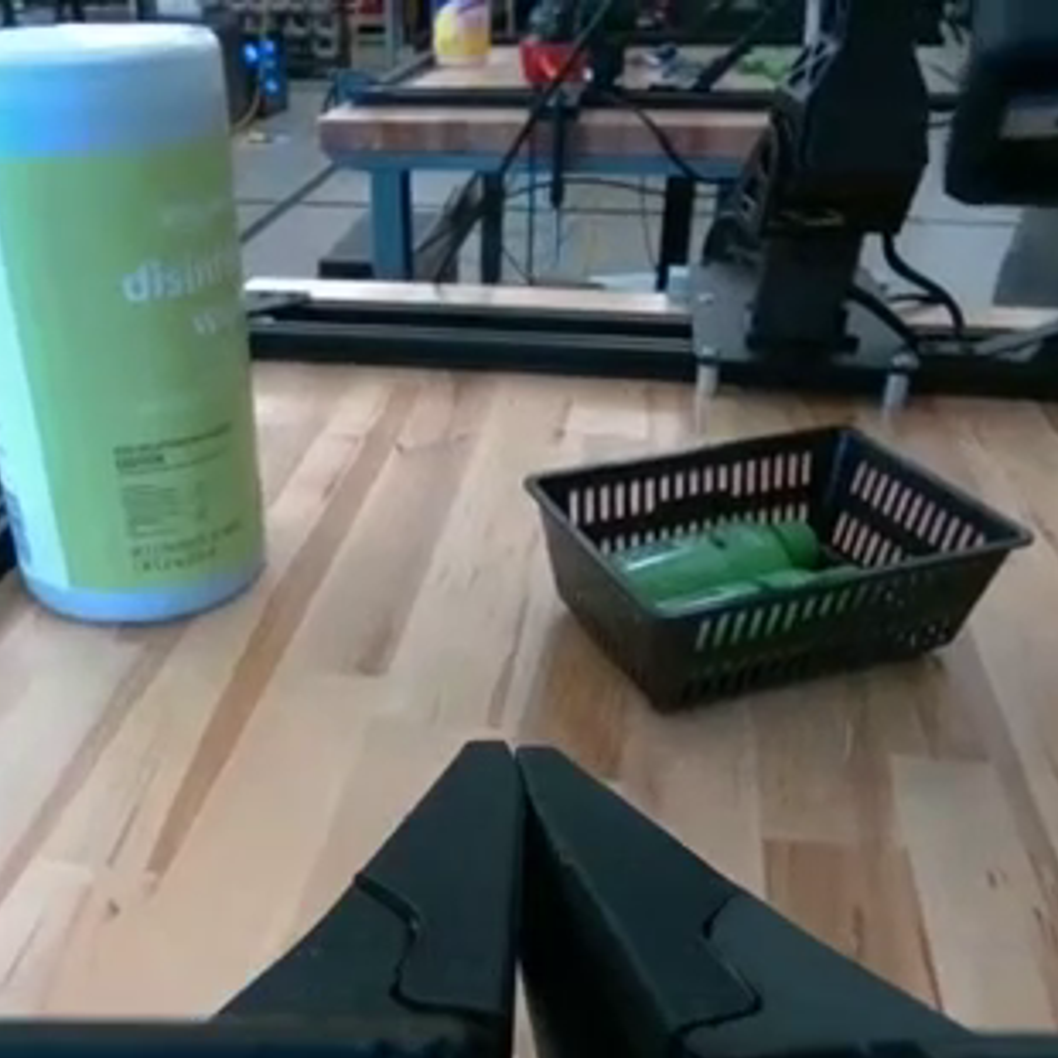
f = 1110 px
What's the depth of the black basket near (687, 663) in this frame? It's roughly 38.1 cm from the lens.
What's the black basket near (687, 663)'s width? 16.6 cm
